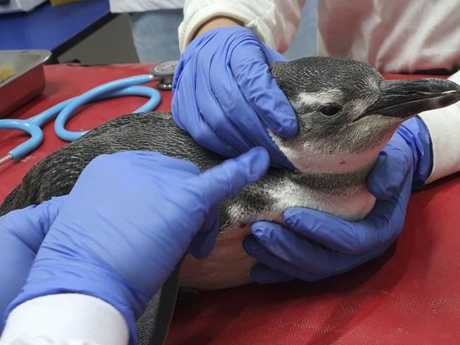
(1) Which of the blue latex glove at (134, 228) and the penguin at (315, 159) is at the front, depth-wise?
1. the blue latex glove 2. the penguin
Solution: 1
